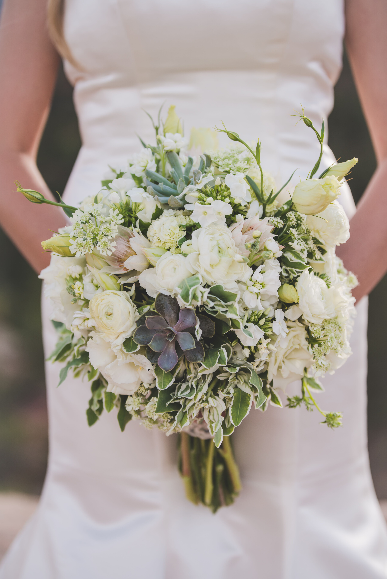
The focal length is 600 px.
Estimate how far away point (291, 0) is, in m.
0.814
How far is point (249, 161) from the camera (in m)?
0.653
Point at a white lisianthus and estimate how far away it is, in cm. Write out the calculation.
Position in the image: (119, 366)
Edges: (87, 344), (149, 383)
Apparent size = sqrt((149 - 87)^2 + (383 - 344)^2) = 73 px
True size ≈ 7.7 cm
Distance from the camera = focal length * true size / apparent size = 600 * 7.7 / 73 = 63.3 cm
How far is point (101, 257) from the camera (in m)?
0.636
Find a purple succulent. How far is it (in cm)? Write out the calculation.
Position in the image: (170, 333)
Edges: (147, 312), (201, 360)
Apparent size = sqrt((201 - 147)^2 + (360 - 312)^2) = 72 px
True size ≈ 7.2 cm
Distance from the camera = focal length * true size / apparent size = 600 * 7.2 / 72 = 60.0 cm
